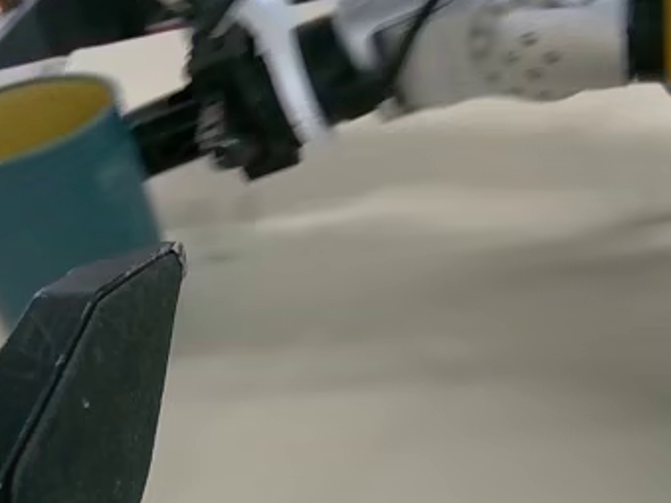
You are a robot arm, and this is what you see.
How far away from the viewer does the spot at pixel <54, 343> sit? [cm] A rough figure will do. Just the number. 7
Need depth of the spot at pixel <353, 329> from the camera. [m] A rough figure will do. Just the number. 0.33
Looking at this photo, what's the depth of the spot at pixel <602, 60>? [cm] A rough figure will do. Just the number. 30
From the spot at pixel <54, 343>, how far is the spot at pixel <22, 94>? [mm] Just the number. 306
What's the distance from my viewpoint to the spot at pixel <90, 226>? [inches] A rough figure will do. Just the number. 13
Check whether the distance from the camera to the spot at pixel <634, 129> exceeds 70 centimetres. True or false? False.
